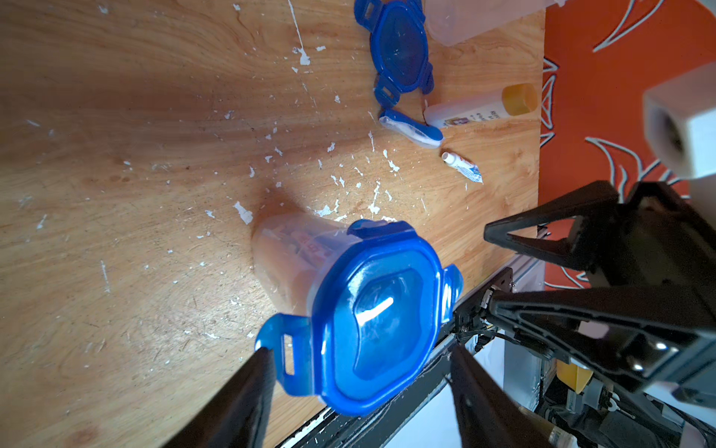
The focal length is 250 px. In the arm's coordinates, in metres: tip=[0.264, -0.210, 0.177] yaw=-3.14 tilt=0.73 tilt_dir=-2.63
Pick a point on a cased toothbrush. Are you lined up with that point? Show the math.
Cased toothbrush: pixel (410, 130)
Spot straight below the gripper: (339, 338)
Offset right in the image ≈ 0.181 m
Offset up in the image ≈ 0.117 m
Image right, in the arm's axes = (cos(yaw), sin(yaw)) = (cos(-3.14), sin(-3.14)) = (-1.000, -0.002)
Image up, in the arm's axes = (-sin(yaw), cos(yaw)) = (0.002, -1.000)
Move = offset right * image right + offset up * image up = 0.181 * (-1.000, -0.002) + 0.117 * (0.002, -1.000) = (-0.181, -0.117) m
Goal = tip + move = (0.264, -0.210) + (-0.181, -0.117) = (0.083, -0.327) m
Distance to move = sqrt((-0.181)^2 + (-0.117)^2) = 0.216 m
Lined up (within 0.02 m)? 0.216 >= 0.02, so no
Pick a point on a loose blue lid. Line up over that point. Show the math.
Loose blue lid: pixel (400, 50)
Spot straight below the gripper: (339, 338)
Offset right in the image ≈ 0.167 m
Offset up in the image ≈ 0.198 m
Image right, in the arm's axes = (cos(yaw), sin(yaw)) = (cos(-3.14), sin(-3.14)) = (-1.000, -0.002)
Image up, in the arm's axes = (-sin(yaw), cos(yaw)) = (0.002, -1.000)
Move = offset right * image right + offset up * image up = 0.167 * (-1.000, -0.002) + 0.198 * (0.002, -1.000) = (-0.167, -0.198) m
Goal = tip + move = (0.264, -0.210) + (-0.167, -0.198) = (0.097, -0.408) m
Distance to move = sqrt((-0.167)^2 + (-0.198)^2) = 0.259 m
Lined up already (within 0.02 m)? 0.259 >= 0.02, so no
